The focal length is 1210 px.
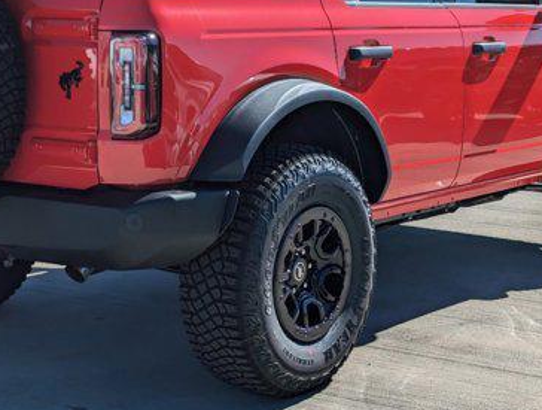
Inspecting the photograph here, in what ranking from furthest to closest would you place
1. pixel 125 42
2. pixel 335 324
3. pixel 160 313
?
pixel 160 313 > pixel 335 324 > pixel 125 42

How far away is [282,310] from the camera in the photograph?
4.11m

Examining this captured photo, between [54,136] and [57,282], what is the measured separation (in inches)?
87.4

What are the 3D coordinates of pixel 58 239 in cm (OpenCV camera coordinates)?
(-66, 11, 374)

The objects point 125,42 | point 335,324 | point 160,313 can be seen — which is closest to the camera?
point 125,42

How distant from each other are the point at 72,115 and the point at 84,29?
0.27 meters

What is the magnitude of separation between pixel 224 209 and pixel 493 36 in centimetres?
196

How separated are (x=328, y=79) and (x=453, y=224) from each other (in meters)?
3.34

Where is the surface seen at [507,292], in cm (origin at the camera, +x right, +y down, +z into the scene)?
(110, 41, 573)

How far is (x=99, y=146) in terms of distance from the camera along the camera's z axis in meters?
3.68

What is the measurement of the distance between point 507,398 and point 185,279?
119 cm

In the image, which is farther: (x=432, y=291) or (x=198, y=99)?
(x=432, y=291)

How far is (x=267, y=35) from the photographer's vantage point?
13.3 ft

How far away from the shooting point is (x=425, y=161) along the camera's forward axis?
494cm

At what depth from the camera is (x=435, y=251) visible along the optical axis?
665 cm

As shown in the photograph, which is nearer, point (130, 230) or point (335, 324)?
point (130, 230)

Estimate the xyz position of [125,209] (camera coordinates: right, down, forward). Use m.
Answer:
(-0.44, 0.01, 3.63)

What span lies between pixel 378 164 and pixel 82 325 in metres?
1.47

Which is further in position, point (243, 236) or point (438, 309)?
point (438, 309)

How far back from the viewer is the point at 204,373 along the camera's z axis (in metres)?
4.52

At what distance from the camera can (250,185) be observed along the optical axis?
399 centimetres

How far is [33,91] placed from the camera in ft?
12.4

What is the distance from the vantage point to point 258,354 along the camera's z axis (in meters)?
3.97
